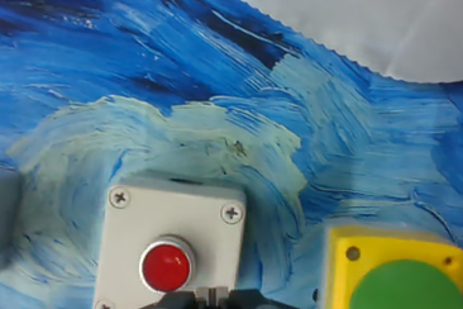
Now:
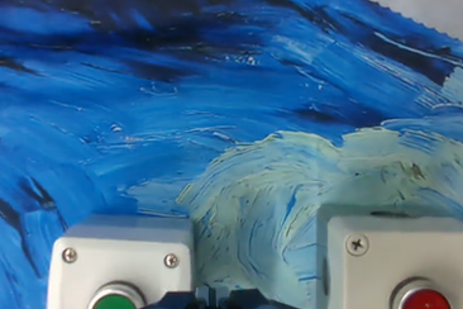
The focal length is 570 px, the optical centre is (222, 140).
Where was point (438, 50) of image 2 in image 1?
[271, 35]
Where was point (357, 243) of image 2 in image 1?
[120, 196]
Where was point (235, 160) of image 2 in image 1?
[68, 118]
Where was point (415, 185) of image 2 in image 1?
[238, 162]
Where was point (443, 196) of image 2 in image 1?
[262, 176]
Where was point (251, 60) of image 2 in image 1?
[88, 23]
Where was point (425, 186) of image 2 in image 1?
[247, 164]
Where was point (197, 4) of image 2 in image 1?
out of view
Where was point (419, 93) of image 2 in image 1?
[249, 74]
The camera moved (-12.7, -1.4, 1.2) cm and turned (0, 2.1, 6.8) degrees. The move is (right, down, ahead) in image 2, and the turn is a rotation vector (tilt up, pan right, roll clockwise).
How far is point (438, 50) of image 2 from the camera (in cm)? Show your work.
Same point in image 1: (271, 35)
Lens distortion: small
With the camera's turn undone = (271, 35) rotated by (0, -2.1, -6.8) degrees = (237, 31)
Disparity in x = 237 - 438 = -201 px
Pixels from centre = 237 - 222 = 15 px
Depth = (focal length * move right - pixels from centre * move ahead) / disparity = (570 * (-12.7) - 15 * 1.2) / (-201) = (-7239 - 18) / (-201) = -7257 / (-201) = 36.1 cm
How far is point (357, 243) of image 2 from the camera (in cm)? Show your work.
Same point in image 1: (120, 196)
Lens distortion: small
With the camera's turn undone = (120, 196) rotated by (0, -2.1, -6.8) degrees = (106, 209)
Disparity in x = 106 - 357 = -251 px
Pixels from centre = 106 - 222 = -116 px
Depth = (focal length * move right - pixels from centre * move ahead) / disparity = (570 * (-12.7) - (-116) * 1.2) / (-251) = (-7239 - (-139.2)) / (-251) = -7099.8 / (-251) = 28.3 cm
